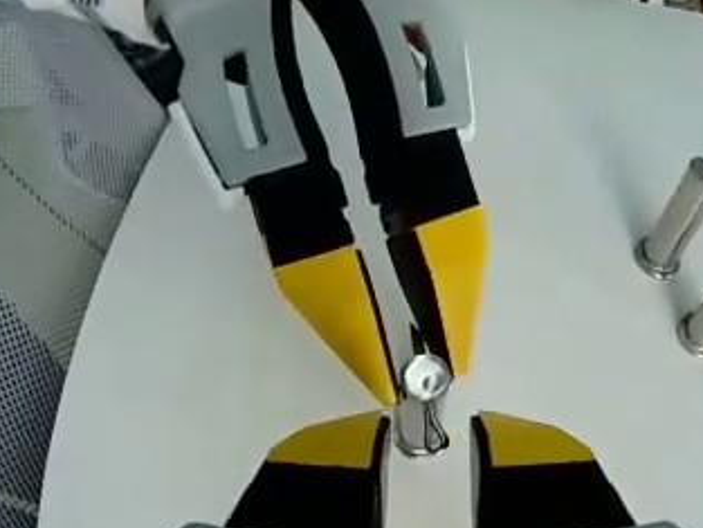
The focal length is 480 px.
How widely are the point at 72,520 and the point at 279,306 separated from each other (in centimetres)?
13.9

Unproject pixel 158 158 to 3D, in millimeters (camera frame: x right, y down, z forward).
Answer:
(-127, -65, 287)

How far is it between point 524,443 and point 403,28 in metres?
0.111

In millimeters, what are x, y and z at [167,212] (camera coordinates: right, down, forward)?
(-105, -27, 257)

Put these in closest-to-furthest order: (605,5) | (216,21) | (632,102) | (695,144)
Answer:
(216,21), (695,144), (632,102), (605,5)

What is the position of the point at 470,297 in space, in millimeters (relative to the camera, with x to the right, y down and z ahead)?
(32, 9, 126)

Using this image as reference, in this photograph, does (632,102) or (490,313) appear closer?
(490,313)

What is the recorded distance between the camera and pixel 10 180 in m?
0.218

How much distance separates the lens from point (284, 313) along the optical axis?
0.213 meters

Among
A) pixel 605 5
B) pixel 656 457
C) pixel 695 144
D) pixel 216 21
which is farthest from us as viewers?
pixel 605 5

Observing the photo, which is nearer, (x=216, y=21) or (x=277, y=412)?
(x=216, y=21)

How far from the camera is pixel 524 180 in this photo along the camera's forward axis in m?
0.254

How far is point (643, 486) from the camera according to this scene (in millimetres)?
148

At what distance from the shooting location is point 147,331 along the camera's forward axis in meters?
0.210

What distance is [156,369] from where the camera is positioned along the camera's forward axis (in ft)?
0.650

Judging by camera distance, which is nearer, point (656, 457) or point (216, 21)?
point (216, 21)

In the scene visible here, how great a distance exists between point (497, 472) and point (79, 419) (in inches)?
7.18

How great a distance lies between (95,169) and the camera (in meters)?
0.268

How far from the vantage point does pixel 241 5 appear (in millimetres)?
108

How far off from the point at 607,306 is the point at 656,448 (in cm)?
7.2

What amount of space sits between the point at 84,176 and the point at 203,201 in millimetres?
85

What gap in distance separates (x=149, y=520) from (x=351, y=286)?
0.433ft

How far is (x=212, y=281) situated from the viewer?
0.226m
